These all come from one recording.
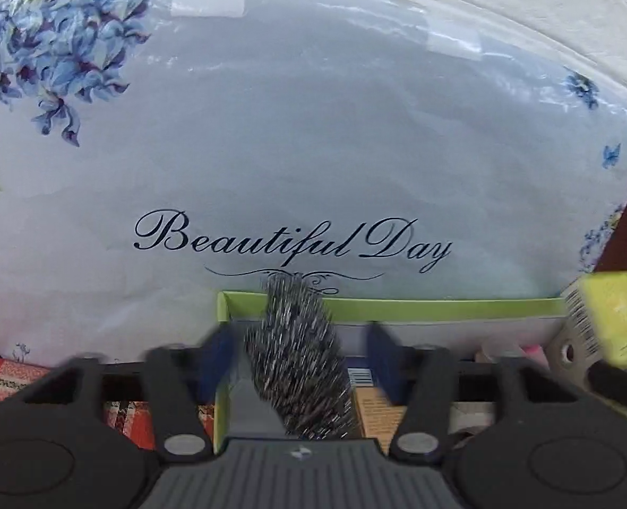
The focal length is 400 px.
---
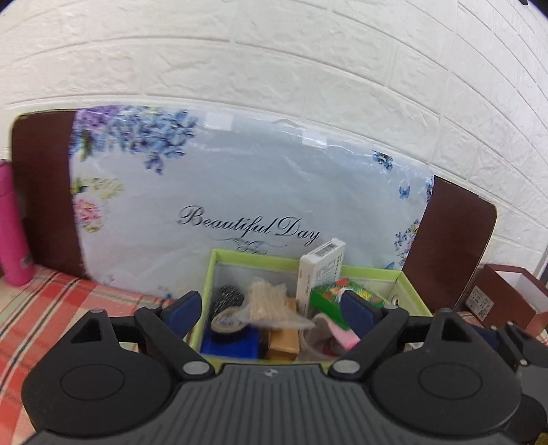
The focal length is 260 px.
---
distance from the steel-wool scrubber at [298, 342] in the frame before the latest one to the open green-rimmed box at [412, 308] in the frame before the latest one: 11.4cm.
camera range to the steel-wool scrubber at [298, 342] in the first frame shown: 14.7cm.
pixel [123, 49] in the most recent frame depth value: 21.4cm.
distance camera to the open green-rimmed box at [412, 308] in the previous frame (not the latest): 23.9cm.
